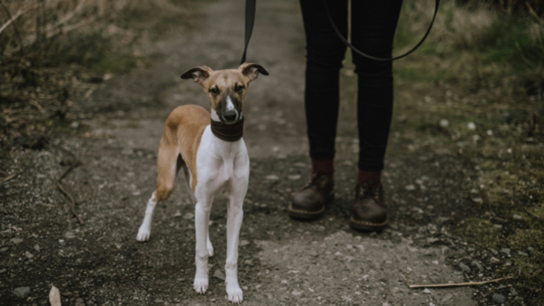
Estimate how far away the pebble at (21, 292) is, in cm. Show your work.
Edges: (12, 291), (30, 291)
Real size ≈ 8.3 cm
Size in the image = 30 − 12 = 18 px
Focal length ≈ 450 px
Depth = focal length × real size / size in the image = 450 × 8.3 / 18 = 207.5 cm
